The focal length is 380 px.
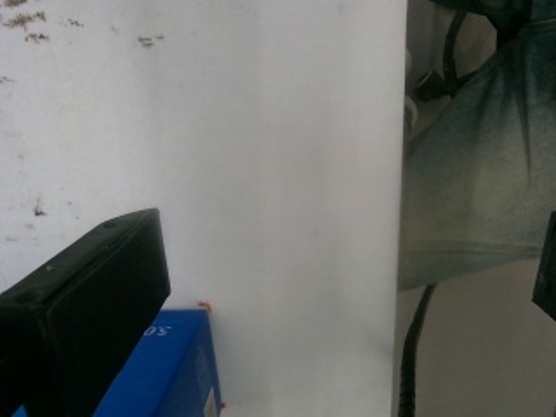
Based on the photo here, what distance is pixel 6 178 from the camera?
27.9 centimetres

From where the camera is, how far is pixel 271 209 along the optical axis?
266 mm

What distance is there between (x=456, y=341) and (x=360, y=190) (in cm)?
96.6

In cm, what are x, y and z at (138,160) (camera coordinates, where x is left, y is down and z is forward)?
(9.4, -3.2, 26.5)

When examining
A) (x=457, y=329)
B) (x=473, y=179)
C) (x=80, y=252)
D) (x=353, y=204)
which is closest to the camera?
(x=80, y=252)

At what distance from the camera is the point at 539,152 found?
0.338m

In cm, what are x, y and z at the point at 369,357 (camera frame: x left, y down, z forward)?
(-7.3, 11.8, 29.4)

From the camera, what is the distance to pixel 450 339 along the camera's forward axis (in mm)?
1019

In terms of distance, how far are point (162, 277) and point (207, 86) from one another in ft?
0.592

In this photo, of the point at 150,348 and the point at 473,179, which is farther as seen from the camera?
the point at 473,179

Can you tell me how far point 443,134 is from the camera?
392 mm

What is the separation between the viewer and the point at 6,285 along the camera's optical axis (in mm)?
304

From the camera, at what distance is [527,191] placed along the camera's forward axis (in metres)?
0.342

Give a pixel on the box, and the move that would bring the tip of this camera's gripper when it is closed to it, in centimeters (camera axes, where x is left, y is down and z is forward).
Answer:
(174, 365), offset (8.3, 9.0, 12.7)

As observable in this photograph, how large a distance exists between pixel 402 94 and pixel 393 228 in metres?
0.091

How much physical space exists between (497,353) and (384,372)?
0.953 metres

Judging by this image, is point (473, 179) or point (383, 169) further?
point (473, 179)

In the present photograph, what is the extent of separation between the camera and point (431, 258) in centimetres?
38.5
